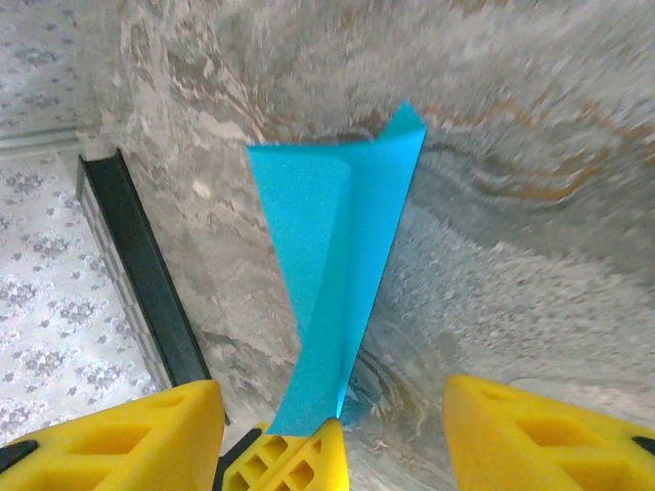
**How far apart sideways are the gripper tips and the dark rail at (143, 275), and in what direction? (Unit: metres) No need to be exact.**
0.21 metres left

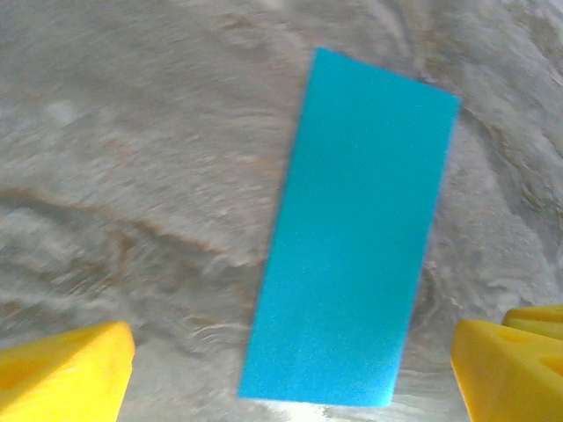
**How far apart sideways are the gripper tips and the sheet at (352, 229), and in what direction? (Unit: metres) No need to be exact.**
0.04 metres right

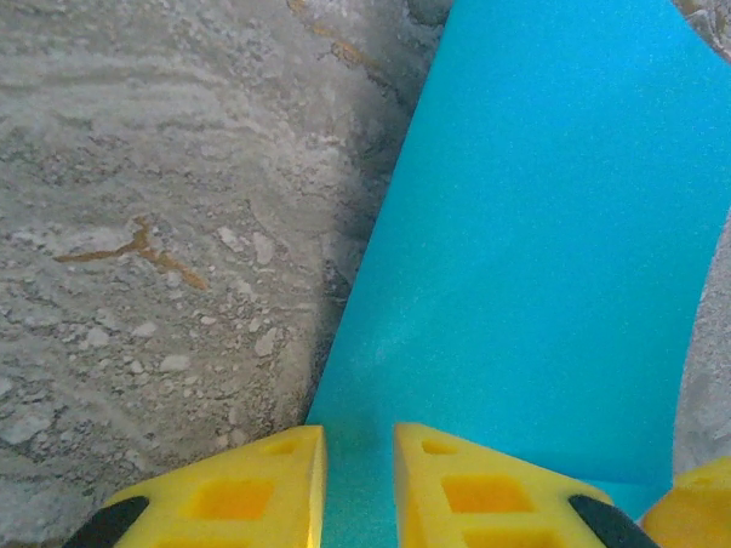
**How far apart sideways are the gripper tips and the sheet at (537, 223), and in what direction? (Unit: metres) No need to be exact.**
0.04 metres right

